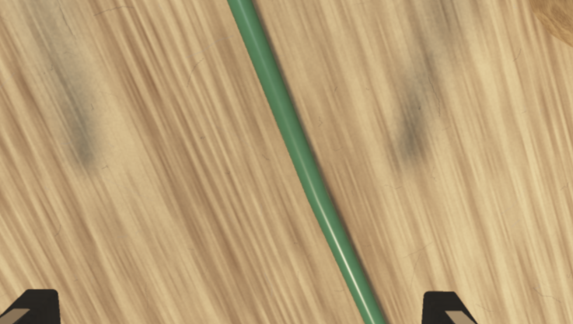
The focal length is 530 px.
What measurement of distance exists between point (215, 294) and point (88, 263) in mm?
42

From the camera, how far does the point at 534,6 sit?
15.5 cm

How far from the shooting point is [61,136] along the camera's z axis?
6.29 inches

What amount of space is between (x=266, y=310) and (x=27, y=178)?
0.285 ft

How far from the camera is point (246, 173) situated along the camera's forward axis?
0.165 m

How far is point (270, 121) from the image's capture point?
161mm

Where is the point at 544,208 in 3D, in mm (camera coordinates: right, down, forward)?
(84, 15, 172)

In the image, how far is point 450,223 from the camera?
0.564 ft

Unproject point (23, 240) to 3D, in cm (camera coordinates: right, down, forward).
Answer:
(-8.3, 2.5, 16.7)

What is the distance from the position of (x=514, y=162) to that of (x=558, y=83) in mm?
27

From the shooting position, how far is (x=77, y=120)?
159 millimetres

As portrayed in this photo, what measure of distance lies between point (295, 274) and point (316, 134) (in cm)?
4.7

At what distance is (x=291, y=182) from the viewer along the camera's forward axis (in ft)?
0.545

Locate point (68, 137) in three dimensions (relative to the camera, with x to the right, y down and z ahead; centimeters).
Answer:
(-6.6, -0.7, 16.0)

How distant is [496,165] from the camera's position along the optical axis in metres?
0.168

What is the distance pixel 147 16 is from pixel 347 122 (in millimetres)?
67

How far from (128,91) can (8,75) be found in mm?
35

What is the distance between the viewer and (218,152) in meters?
0.163
